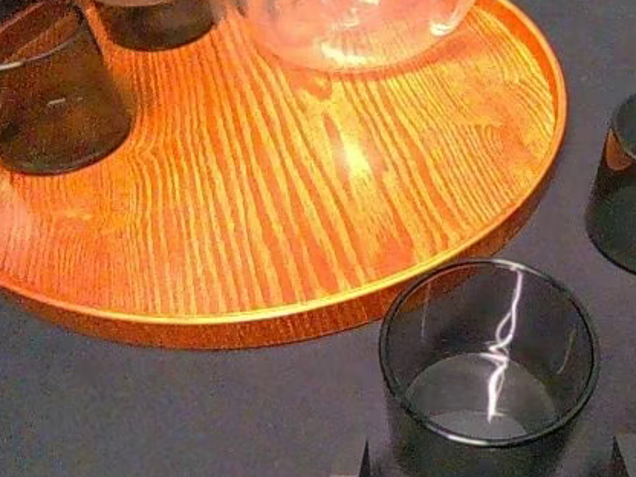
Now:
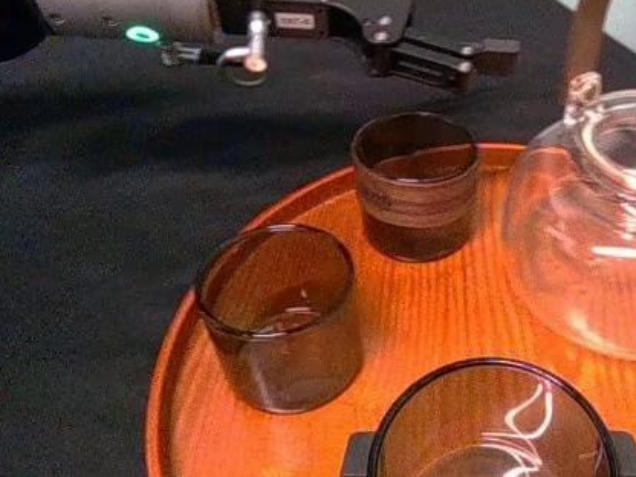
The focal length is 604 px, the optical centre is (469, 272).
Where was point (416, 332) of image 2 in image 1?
[178, 95]
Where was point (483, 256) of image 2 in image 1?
[230, 34]
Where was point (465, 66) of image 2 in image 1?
out of view
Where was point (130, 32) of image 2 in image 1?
out of view
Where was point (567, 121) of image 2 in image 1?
out of view
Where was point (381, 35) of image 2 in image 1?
out of view
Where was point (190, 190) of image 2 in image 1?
out of view
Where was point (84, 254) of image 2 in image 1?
out of view
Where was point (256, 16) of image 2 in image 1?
out of view
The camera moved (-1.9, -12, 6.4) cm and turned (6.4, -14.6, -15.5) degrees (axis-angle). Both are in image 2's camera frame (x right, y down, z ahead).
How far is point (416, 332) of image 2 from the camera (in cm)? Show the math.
Match in image 1: (178, 95)
Lens distortion: small
Without the rotation = (178, 95) rotated by (-6.4, 14.6, 15.5) degrees = (396, 132)
Parallax in y = 132 − 332 = -200 px
Pixels from centre = 132 − 272 = -140 px
Depth = (focal length × move down − pixels from centre × move ahead) ÷ parallax = (604 × (-12) − (-140) × 6.4) ÷ (-200) = (-7248 − (-896)) ÷ (-200) = -6352 ÷ (-200) = 31.8 cm
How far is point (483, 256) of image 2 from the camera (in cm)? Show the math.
Match in image 1: (230, 34)
Lens distortion: small
Without the rotation = (230, 34) rotated by (-6.4, 14.6, 15.5) degrees = (455, 88)
Parallax in y = 88 − 256 = -168 px
Pixels from centre = 88 − 272 = -184 px
Depth = (focal length × move down − pixels from centre × move ahead) ÷ parallax = (604 × (-12) − (-184) × 6.4) ÷ (-168) = (-7248 − (-1177.6)) ÷ (-168) = -6070.4 ÷ (-168) = 36.1 cm
